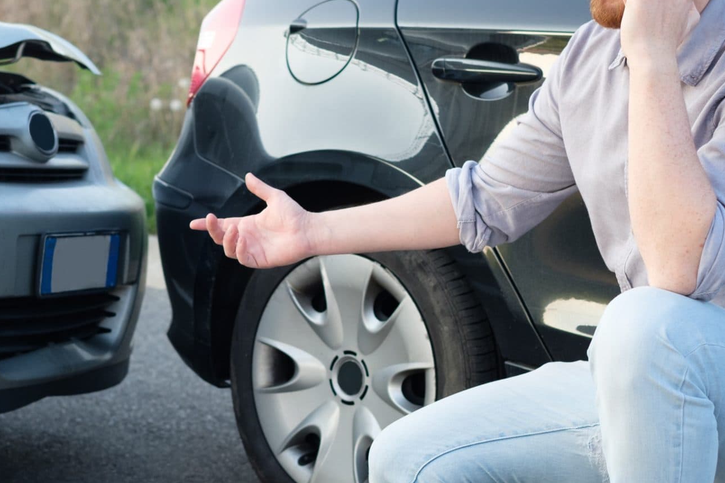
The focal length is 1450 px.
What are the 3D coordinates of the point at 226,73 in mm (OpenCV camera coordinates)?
(-305, -378, 3239)

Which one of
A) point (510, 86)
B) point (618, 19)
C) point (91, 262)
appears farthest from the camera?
point (91, 262)

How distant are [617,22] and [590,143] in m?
0.23

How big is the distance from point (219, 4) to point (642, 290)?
61.0 inches

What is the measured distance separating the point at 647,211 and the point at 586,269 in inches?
27.8

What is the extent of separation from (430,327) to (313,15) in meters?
0.73

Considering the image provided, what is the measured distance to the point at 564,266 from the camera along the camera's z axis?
107 inches

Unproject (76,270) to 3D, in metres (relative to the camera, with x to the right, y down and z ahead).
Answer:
(-0.65, 0.07, 3.25)

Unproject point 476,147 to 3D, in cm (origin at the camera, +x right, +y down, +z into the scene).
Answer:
(22, -18, 281)

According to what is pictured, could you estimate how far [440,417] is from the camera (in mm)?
2297

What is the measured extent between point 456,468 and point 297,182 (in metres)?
1.01

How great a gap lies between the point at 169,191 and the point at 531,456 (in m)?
1.37

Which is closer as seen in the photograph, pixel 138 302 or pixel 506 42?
pixel 506 42

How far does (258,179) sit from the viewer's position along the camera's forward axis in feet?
8.88

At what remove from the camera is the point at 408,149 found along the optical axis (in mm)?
2904

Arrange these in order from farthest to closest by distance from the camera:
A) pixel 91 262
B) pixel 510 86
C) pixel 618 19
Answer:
pixel 91 262 > pixel 510 86 > pixel 618 19

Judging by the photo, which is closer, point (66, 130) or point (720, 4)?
point (720, 4)

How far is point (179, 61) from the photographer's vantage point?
39.6 ft

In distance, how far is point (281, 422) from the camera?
10.2 feet

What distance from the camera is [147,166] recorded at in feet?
29.3

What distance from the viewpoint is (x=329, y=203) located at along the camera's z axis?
311 cm

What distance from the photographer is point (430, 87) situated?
2895 mm

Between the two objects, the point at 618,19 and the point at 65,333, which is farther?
the point at 65,333
